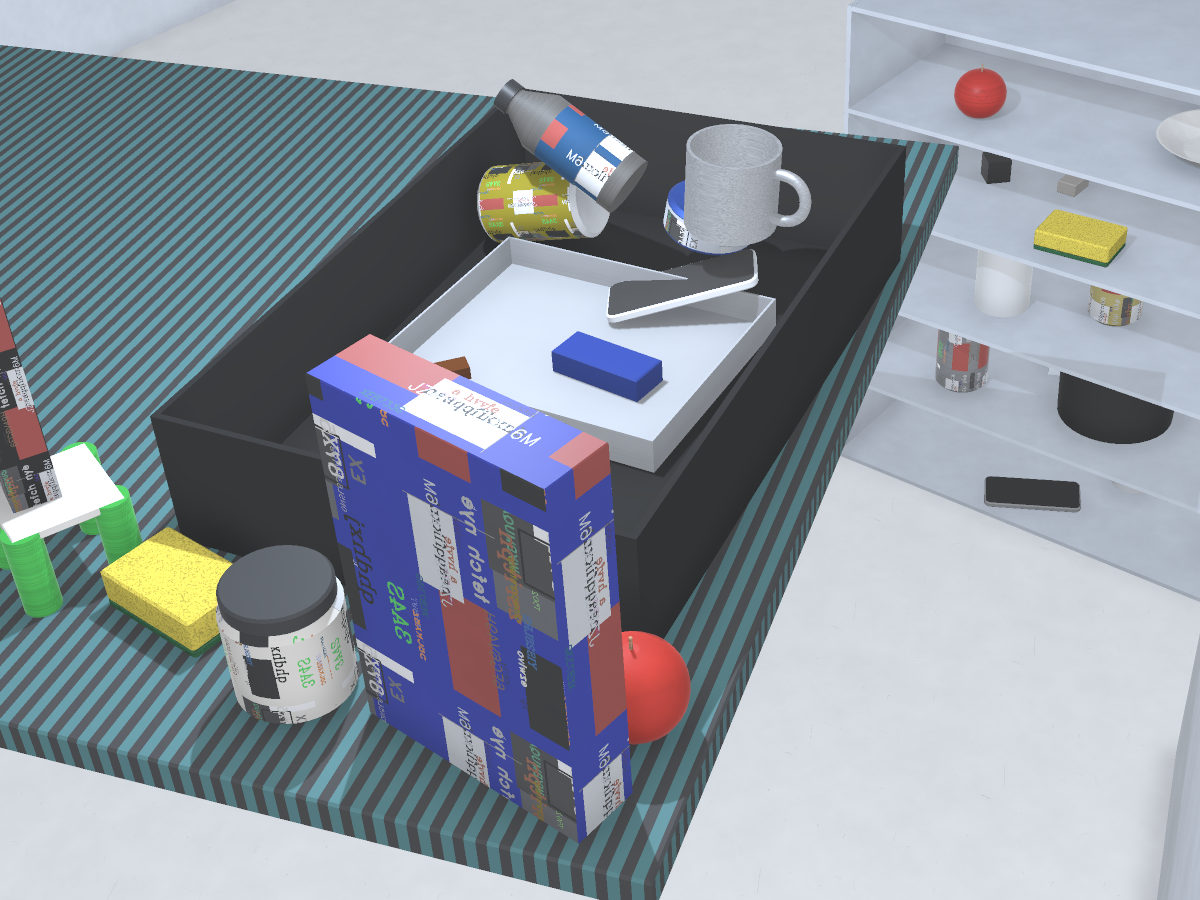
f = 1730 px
Q1. Work out how far the tray located at (568, 299) is from the camera's viewpoint. Measure in feet. Number only.
A1. 5

Q2. I want to know how far point (562, 656) is from the tray located at (568, 299). Measure in feet. Number only.
A2. 2

Q3. Which is at a greater distance from the camera, the phone located at (683, 291) or the sponge located at (169, 589)?
A3. phone

Q4. The mug located at (737, 192) vs point (451, 681), which is nearer the lens?
A4. point (451, 681)

Q5. how far away is point (562, 656) from the camera in this shot
Measure in feet. Number only.
A5. 3

Q6. which is deeper point (506, 117) or point (295, 378)
A6. point (506, 117)

Q7. what depth is point (266, 414) at
Measure in feet. Number only.
A7. 5

Q8. For this image, is the camera closer to point (241, 404) or not, when compared with point (213, 808)? (Y/N)
A8. Y

